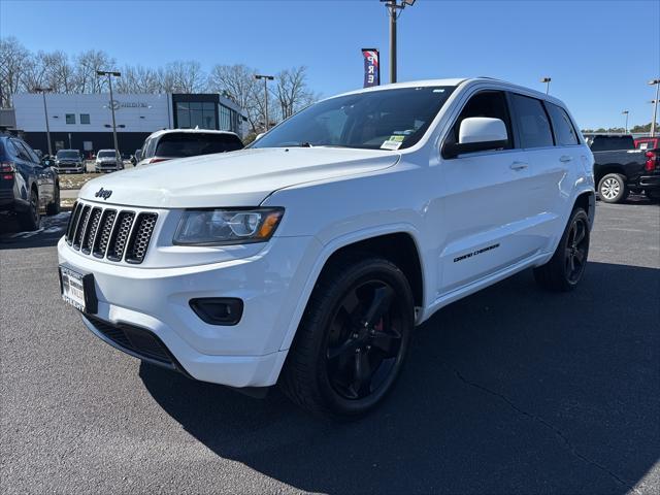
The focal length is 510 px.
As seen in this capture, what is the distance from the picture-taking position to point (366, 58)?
15.7 metres

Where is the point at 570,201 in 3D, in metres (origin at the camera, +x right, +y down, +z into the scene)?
(2.25, -0.43, 4.77)

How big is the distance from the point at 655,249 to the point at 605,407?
18.5 feet

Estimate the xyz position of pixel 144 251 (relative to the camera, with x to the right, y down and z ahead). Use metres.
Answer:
(-0.83, 0.02, 2.28)

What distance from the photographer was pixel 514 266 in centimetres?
397

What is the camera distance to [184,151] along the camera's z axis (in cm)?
959

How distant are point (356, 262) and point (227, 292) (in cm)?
71

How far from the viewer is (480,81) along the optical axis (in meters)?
3.59

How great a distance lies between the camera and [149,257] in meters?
2.25

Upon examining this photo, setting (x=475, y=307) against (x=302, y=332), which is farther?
(x=475, y=307)

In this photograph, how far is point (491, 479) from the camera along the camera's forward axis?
2.27 metres

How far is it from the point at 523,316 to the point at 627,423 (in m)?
1.72

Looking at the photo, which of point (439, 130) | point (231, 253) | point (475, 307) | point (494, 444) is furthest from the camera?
point (475, 307)

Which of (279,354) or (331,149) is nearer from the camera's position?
(279,354)

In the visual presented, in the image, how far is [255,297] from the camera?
2.13m

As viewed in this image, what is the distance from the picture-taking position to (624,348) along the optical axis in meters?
3.75

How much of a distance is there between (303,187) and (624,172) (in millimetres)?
14033

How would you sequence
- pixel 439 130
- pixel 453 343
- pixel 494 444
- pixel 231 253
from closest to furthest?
pixel 231 253, pixel 494 444, pixel 439 130, pixel 453 343

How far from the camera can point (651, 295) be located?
5086mm

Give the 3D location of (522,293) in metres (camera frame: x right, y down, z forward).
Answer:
(1.92, 0.46, 5.10)

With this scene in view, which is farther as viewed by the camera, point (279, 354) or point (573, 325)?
point (573, 325)

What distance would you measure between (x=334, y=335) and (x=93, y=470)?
1.27 metres

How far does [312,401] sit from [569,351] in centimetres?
218
